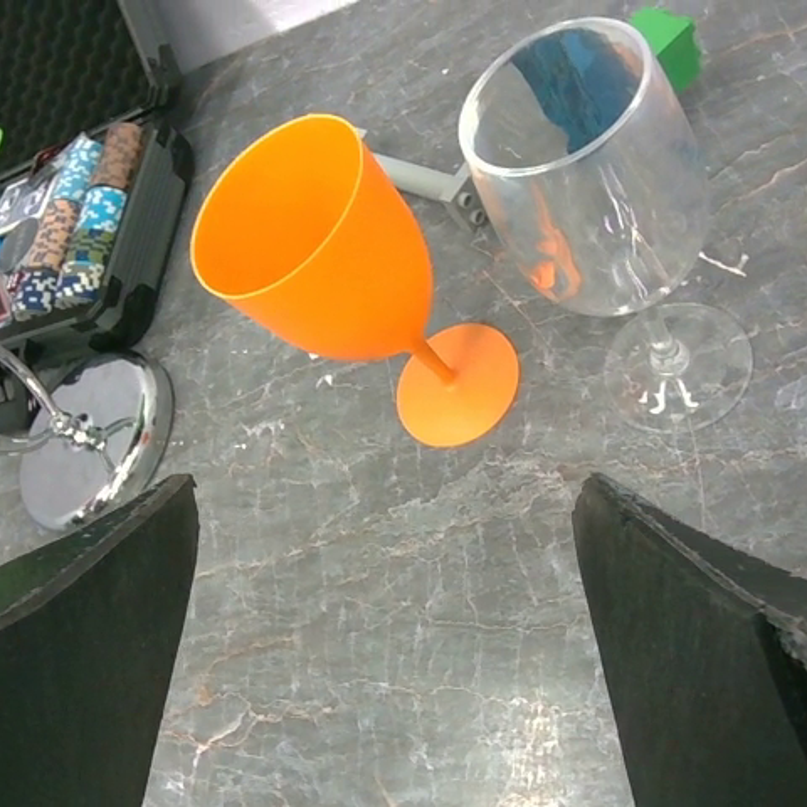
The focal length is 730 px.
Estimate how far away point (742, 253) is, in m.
0.351
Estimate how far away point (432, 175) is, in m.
0.450
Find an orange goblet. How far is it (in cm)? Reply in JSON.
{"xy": [290, 227], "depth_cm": 32.1}
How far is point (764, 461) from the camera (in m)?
0.308
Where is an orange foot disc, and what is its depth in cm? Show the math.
Position in the image: (448, 412)
Edges: (410, 434), (505, 339)
Apparent span = sqrt((505 - 410)^2 + (434 - 339)^2) = 134 px
Actual span ≈ 7.4 cm
Depth = focal length * actual span / apparent span = 730 * 7.4 / 134 = 40.3 cm
